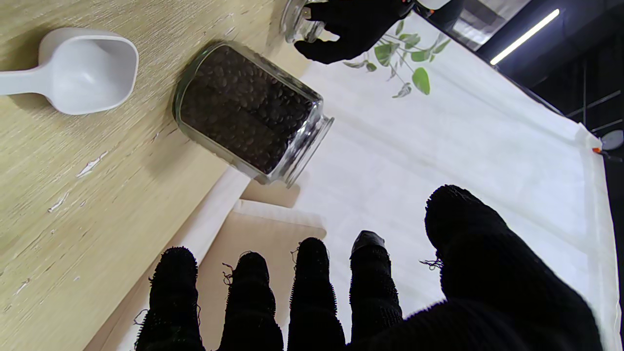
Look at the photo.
Pick the nearer of the white scoop at (83, 68) and the spot at pixel (475, 64). Answer in a sentence.
Comparing how far the white scoop at (83, 68) and the spot at pixel (475, 64) are from the camera, the nearer is the white scoop at (83, 68).
What distance is the spot at pixel (44, 289) from the camera at (m)? Answer in a sentence.
The distance from the camera to the spot at pixel (44, 289) is 0.239 m.
At what distance from the camera does the spot at pixel (206, 93) appear (m)? Answer in a sentence.
The spot at pixel (206, 93) has a depth from the camera of 0.250 m.
For this image, determine the depth of the spot at pixel (72, 90). Report lengths in m. Answer in a sentence.
Relative to the camera, the spot at pixel (72, 90) sits at a depth of 0.133 m.
Give the depth of the spot at pixel (574, 89) relative to the camera. Report lengths in m. Answer in a sentence.
Along the camera's viewing axis, the spot at pixel (574, 89) is 3.005 m out.
What's the camera depth reading for the spot at pixel (401, 68) (m)? Answer in a sentence.
The spot at pixel (401, 68) sits 0.972 m from the camera.
